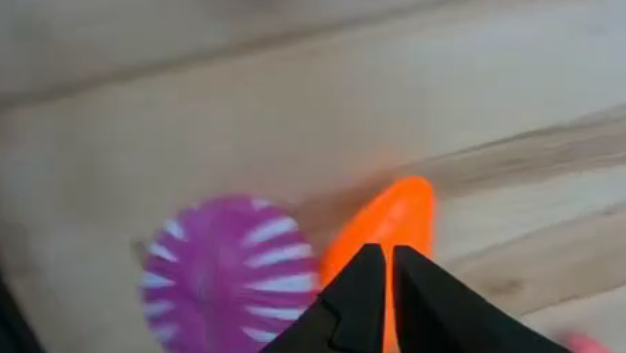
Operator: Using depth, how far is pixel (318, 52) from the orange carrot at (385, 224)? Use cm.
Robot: 7.8 cm
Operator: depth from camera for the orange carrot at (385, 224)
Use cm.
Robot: 19.3 cm
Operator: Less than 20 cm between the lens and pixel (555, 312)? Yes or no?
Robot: no
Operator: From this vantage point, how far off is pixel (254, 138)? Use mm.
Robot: 190 mm
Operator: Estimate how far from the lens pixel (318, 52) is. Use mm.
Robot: 188 mm
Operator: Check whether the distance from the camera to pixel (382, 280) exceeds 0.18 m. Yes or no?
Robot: no
